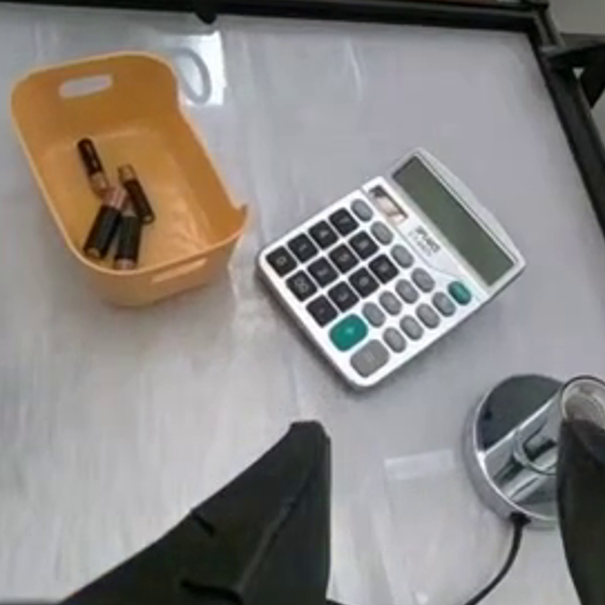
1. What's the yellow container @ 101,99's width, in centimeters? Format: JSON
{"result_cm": 10.4}
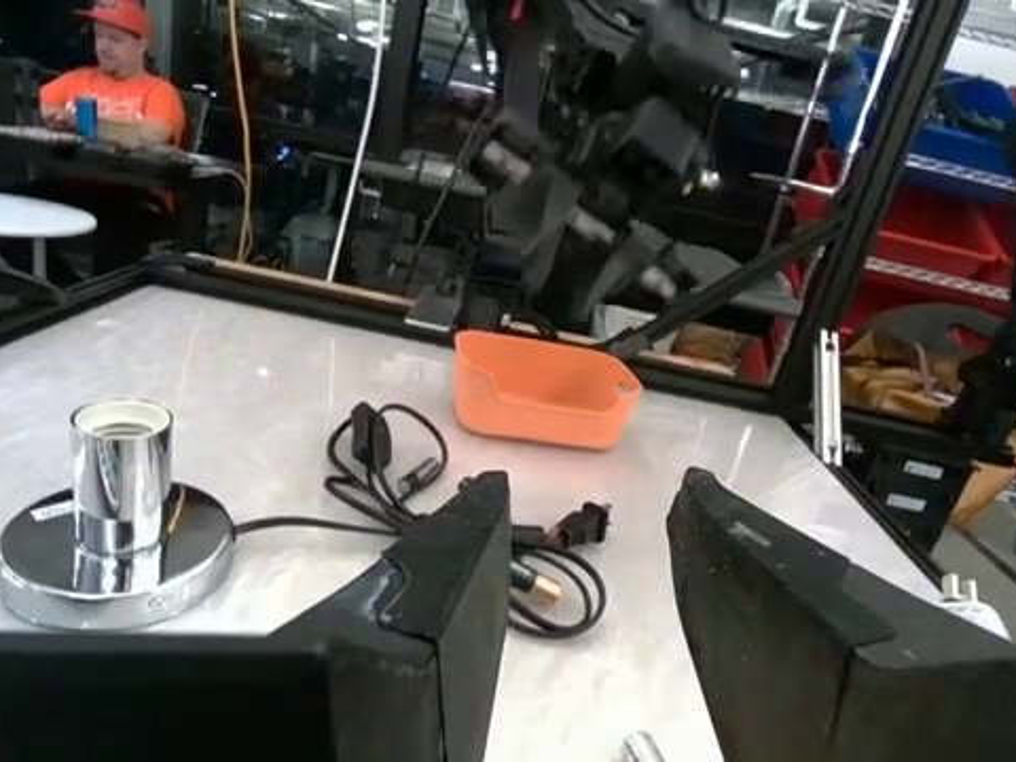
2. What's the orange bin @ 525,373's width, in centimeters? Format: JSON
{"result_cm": 15.0}
